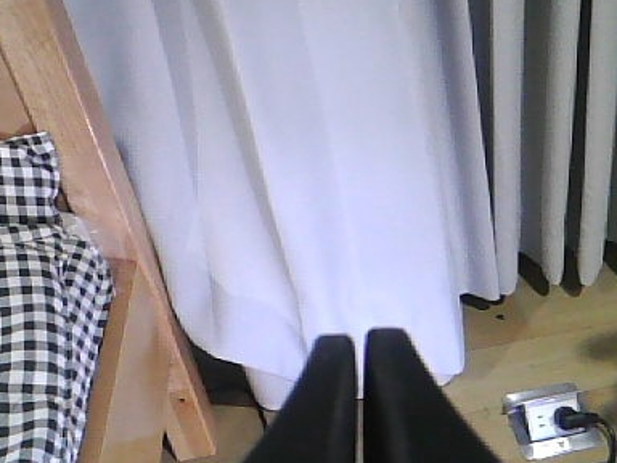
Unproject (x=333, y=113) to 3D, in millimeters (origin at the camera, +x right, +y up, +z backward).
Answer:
(33, 155, -1037)

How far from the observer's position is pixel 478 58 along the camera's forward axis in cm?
116.2

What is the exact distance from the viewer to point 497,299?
145.9 centimetres

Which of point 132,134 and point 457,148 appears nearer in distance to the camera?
point 132,134

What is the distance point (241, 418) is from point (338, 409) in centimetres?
128.7

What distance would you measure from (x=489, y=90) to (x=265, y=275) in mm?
432

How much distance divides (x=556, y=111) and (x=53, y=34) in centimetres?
73.7

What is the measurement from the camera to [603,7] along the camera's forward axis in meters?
1.084

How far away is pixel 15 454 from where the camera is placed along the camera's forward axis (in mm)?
676

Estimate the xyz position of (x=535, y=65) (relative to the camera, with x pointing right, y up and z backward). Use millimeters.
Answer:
(348, 254, -1193)

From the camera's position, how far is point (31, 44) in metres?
0.866

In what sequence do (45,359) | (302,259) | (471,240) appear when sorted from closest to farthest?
(45,359) → (302,259) → (471,240)

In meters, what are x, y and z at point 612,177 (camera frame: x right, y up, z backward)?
(0.528, 0.093, -1.356)

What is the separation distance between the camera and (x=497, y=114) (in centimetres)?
118.2

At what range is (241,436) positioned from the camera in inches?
51.71

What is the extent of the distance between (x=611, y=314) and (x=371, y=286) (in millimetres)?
499

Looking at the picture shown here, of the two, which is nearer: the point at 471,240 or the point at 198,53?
the point at 198,53

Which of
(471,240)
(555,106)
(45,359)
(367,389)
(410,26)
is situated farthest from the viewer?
(471,240)

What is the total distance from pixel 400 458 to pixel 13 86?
90.2 centimetres

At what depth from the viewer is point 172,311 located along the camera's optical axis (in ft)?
3.745

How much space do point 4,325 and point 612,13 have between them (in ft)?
2.871

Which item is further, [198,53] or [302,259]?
[302,259]

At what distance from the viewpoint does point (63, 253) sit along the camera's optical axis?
0.898 metres
